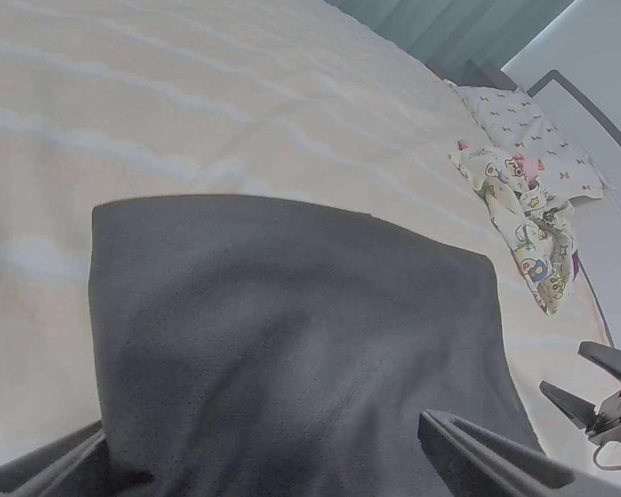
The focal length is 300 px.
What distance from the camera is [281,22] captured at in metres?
0.433

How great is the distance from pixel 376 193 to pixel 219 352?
21.3 centimetres

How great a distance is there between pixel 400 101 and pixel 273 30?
0.839ft

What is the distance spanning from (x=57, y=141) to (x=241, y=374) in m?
0.153

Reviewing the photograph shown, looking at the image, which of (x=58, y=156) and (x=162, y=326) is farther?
(x=58, y=156)

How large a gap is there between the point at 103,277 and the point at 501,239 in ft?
1.683

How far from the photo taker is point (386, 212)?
0.262 metres

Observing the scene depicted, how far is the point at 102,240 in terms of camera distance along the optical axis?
97 millimetres

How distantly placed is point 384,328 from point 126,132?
18.3 cm

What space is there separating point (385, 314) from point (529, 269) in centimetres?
39.3

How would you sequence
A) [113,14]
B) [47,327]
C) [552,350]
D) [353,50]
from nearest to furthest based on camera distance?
[47,327], [113,14], [552,350], [353,50]

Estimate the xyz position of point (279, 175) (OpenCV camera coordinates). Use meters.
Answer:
(-0.021, -0.051, 0.205)

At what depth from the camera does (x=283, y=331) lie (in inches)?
4.62

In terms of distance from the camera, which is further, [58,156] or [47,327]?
[58,156]

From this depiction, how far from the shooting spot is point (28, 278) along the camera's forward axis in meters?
0.088

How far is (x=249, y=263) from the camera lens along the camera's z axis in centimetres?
12.1

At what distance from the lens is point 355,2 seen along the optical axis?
3.925ft

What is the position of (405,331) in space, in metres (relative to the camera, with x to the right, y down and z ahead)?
(0.054, 0.046, 0.163)

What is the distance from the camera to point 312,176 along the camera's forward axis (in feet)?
0.742

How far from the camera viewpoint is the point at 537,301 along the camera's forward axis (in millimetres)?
420

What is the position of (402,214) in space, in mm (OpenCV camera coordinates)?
(86, -33, 277)

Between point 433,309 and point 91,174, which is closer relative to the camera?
point 91,174

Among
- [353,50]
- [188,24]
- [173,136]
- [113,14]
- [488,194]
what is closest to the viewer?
[173,136]
